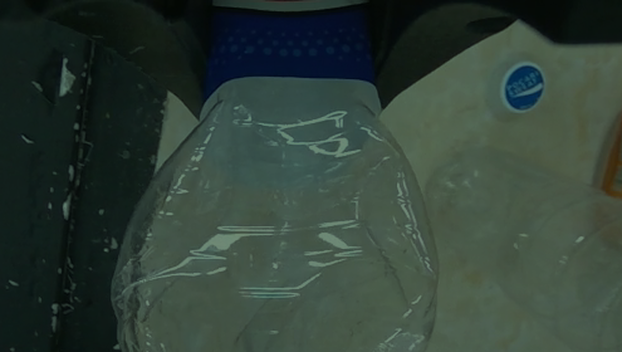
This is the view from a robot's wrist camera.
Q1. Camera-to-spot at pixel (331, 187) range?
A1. About 91 mm.

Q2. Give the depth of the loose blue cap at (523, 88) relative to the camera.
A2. Estimated at 310 mm.

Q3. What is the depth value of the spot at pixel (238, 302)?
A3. The camera is 92 mm from the spot at pixel (238, 302).

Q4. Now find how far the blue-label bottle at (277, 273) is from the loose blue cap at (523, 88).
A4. About 259 mm.

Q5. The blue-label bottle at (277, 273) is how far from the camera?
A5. 92 mm, roughly.

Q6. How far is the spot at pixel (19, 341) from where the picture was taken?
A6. Its depth is about 282 mm.

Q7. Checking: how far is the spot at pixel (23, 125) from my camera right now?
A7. 257 mm from the camera.

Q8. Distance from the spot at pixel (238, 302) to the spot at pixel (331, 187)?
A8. Around 25 mm, point to point.

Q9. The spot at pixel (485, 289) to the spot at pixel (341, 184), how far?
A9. Looks like 297 mm.

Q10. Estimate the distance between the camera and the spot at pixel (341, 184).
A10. It's 91 mm away.

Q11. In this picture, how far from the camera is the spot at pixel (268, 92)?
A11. Close to 88 mm.

